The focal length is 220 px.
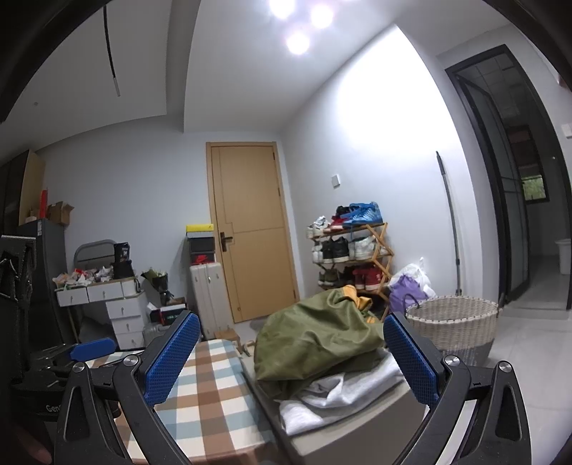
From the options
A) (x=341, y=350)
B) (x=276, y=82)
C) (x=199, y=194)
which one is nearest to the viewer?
(x=341, y=350)

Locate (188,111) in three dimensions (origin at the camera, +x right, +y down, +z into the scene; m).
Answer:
(-1.006, -1.319, 1.670)

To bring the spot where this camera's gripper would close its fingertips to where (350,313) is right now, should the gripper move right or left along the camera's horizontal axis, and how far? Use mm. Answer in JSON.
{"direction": "right", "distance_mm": 108}

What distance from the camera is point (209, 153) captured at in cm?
208.6

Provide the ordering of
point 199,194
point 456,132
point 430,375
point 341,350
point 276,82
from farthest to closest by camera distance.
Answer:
point 199,194 > point 276,82 > point 456,132 > point 341,350 > point 430,375

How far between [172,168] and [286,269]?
1.631 m

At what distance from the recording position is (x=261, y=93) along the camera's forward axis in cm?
166.7

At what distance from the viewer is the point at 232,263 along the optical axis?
7.038 feet

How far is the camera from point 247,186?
226.0cm

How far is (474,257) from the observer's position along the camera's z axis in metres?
0.761

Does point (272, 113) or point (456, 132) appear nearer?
point (456, 132)

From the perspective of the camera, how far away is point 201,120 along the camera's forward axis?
1.874 m

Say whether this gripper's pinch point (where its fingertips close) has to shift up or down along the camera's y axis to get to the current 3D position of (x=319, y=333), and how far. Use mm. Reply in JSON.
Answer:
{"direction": "down", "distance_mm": 112}

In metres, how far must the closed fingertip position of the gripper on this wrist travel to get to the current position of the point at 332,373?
0.284

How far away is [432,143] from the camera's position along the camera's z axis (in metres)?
0.840

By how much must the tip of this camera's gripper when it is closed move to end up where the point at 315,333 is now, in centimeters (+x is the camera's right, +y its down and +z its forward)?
(3.7, 11.1, 23.3)

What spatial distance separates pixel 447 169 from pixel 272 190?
1858 mm

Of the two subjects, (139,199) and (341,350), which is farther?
(139,199)

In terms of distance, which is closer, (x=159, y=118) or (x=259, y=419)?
(x=259, y=419)

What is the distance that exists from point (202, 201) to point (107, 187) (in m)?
1.058

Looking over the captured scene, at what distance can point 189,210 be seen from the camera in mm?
1969

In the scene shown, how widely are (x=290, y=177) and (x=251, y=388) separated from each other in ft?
7.149

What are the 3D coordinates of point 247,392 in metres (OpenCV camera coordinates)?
(-0.118, 0.380, 0.484)

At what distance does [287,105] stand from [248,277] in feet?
5.986

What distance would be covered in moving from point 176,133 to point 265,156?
105.9 cm

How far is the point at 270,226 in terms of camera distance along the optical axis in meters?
2.342

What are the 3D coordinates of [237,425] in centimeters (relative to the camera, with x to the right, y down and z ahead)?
(-11.8, 38.1, 35.0)
